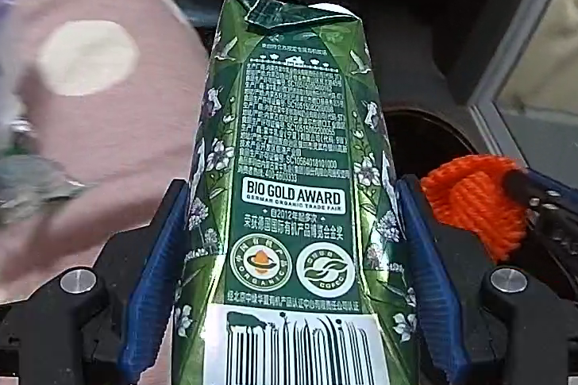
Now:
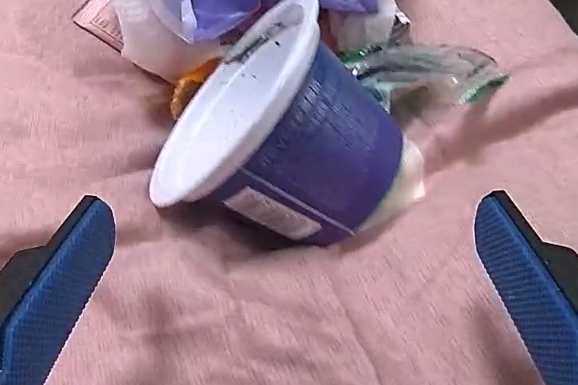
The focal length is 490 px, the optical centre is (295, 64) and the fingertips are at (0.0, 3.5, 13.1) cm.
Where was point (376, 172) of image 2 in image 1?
out of view
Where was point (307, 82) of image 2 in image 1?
out of view
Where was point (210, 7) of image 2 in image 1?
out of view
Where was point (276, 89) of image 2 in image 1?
out of view
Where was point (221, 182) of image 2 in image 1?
out of view
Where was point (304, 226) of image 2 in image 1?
out of view
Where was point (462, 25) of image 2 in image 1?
[84, 128]
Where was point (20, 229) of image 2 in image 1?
out of view
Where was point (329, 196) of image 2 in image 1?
out of view
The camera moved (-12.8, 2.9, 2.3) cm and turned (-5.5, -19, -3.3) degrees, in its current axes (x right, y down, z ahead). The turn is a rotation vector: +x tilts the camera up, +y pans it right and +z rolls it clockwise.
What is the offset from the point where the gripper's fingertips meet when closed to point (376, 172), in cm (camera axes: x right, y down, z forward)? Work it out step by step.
Same point in image 1: out of view, so can't triangulate
Estimated depth ≈ 16.1 cm
Right of the camera = (x − centre x) × depth ÷ focal length = (376 − 295) × 16.1 ÷ 490 = 2.7 cm
Down from the camera = (y − centre y) × depth ÷ focal length = (172 − 64) × 16.1 ÷ 490 = 3.5 cm
Offset = (right, down, depth) − fingertips = (2.7, 3.5, 16.1) − (0.0, 3.5, 13.1) = (2.7, 0.0, 3.0) cm
Between the fingers? no
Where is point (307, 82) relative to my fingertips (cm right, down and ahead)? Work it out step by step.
Same point in image 1: out of view, so can't triangulate
Estimated depth ≈ 14.8 cm
Right of the camera = (x − centre x) × depth ÷ focal length = (307 − 295) × 14.8 ÷ 490 = 0.4 cm
Down from the camera = (y − centre y) × depth ÷ focal length = (82 − 64) × 14.8 ÷ 490 = 0.5 cm
Offset = (right, down, depth) − fingertips = (0.4, 0.5, 14.8) − (0.0, 3.5, 13.1) = (0.4, -3.0, 1.7) cm
Between the fingers? no
